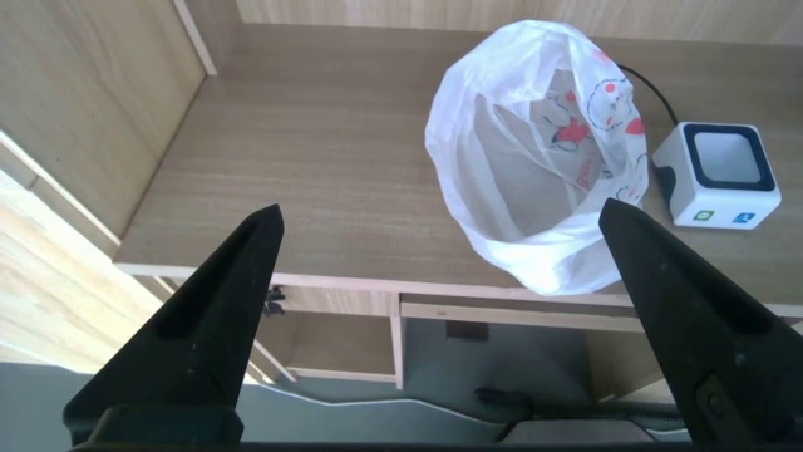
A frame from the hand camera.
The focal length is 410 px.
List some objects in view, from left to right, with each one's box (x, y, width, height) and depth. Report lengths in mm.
1. white plastic bag: [425, 21, 222, 274]; 557 mm
2. white barcode scanner box: [652, 122, 130, 108]; 456 mm

